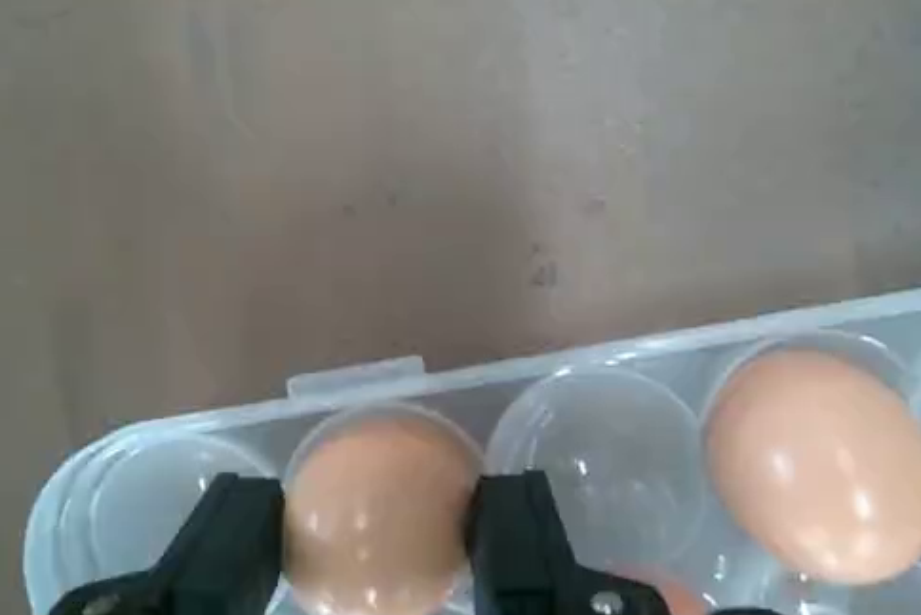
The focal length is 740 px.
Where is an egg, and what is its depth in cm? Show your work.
Position in the image: (823, 465)
Opposite edges: (759, 543), (892, 388)
Size in the image = sqrt((892 - 759)^2 + (543 - 388)^2) = 204 px
Physical size: about 4.2 cm
Distance = focal length * physical size / size in the image = 740 * 4.2 / 204 = 15.2 cm
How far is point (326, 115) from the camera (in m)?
0.188
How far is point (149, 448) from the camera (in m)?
0.168
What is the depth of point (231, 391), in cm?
19.6
